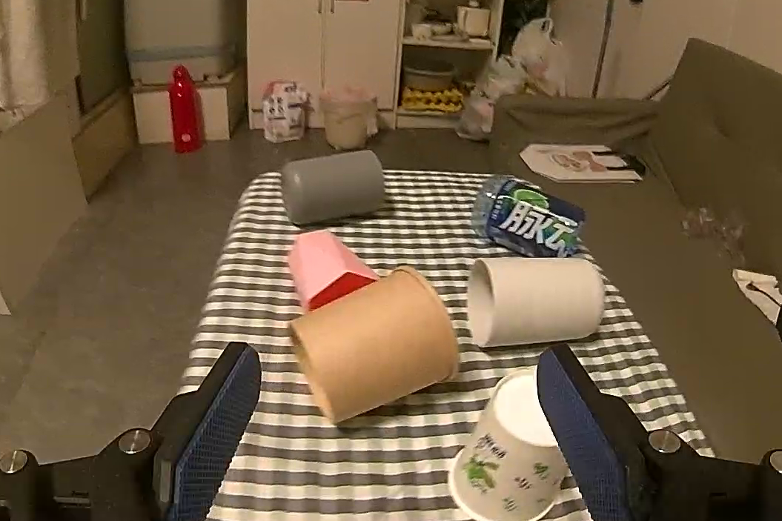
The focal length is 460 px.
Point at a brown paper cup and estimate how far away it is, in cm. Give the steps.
Position in the image: (379, 344)
Edge pixels: (353, 292), (399, 398)
Size in the image = √((399 - 353)² + (398 - 292)²) = 116 px
True size ≈ 7.1 cm
Distance from the camera = focal length × true size / size in the image = 460 × 7.1 / 116 = 28.2 cm
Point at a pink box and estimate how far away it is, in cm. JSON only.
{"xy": [325, 270], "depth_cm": 32.7}
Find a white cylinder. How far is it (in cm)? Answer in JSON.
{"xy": [519, 300], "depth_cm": 31.8}
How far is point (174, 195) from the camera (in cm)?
150.1
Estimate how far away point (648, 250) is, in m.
0.86
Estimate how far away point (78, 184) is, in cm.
132.3
